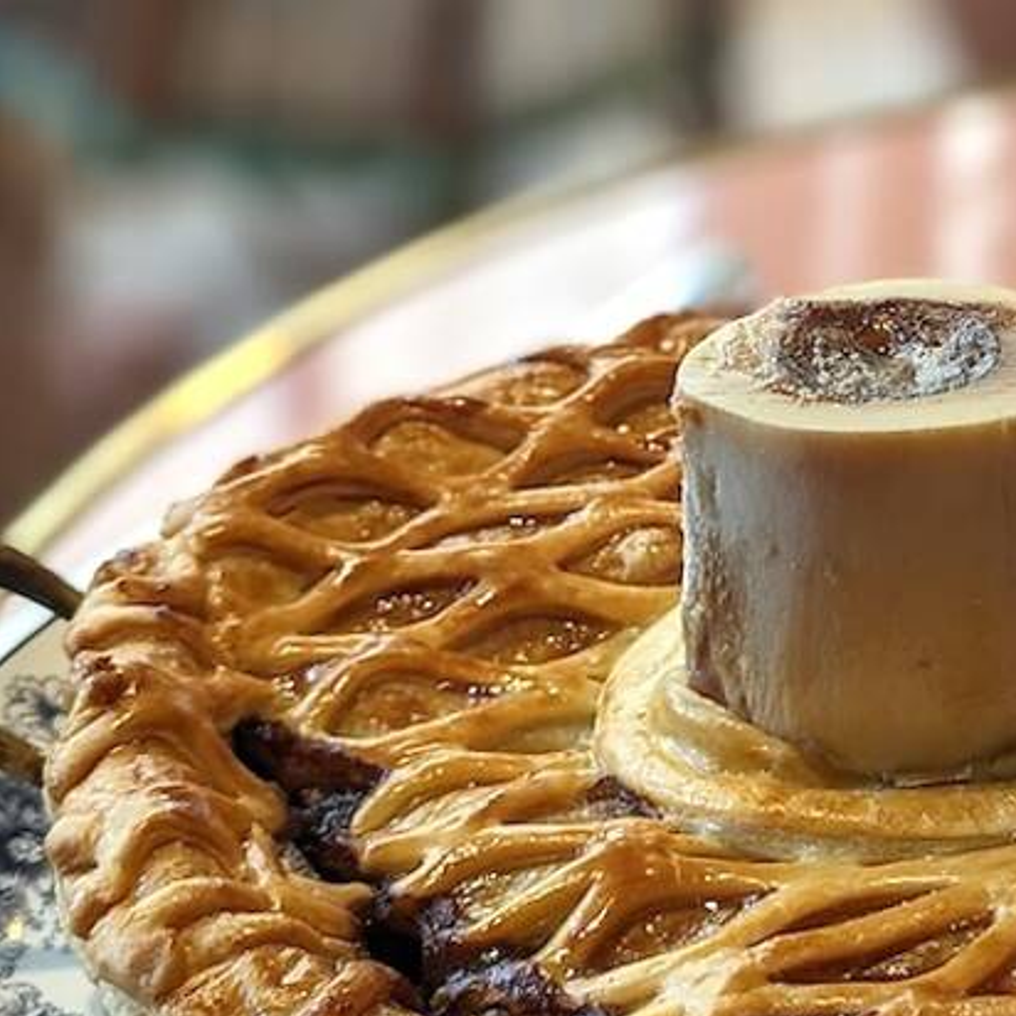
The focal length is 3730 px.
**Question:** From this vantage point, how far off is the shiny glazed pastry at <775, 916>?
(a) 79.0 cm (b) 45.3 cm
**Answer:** (b)

